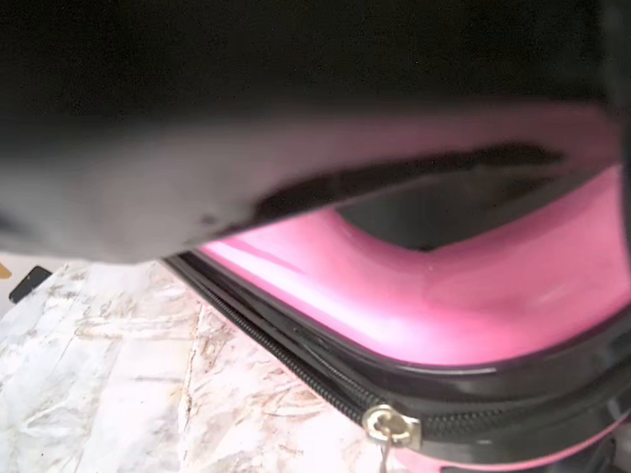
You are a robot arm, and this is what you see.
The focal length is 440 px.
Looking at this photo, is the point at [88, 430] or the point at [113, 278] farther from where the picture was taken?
the point at [113, 278]
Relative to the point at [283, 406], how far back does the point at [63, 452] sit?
~6.2 cm
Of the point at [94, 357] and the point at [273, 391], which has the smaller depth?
the point at [273, 391]
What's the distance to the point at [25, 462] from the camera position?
~34.4 cm
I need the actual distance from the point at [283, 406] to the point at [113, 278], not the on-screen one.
~30.5 cm
